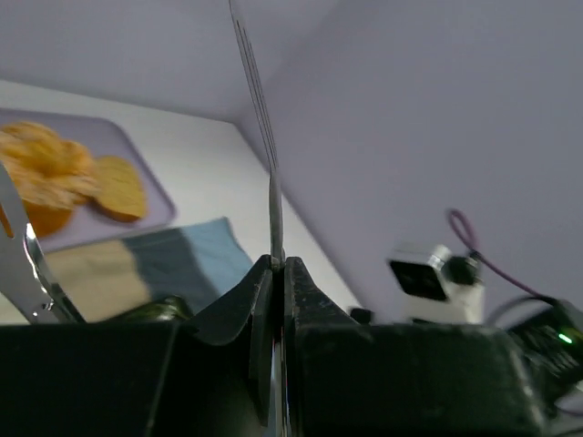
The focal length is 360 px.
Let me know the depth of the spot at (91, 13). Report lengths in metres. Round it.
0.51 m

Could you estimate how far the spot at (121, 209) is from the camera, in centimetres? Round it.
50 cm

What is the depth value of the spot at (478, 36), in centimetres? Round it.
70 cm

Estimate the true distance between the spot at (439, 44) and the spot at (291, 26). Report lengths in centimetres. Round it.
32 cm

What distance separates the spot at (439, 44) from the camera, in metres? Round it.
0.74 m

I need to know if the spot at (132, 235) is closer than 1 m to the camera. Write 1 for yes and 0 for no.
1

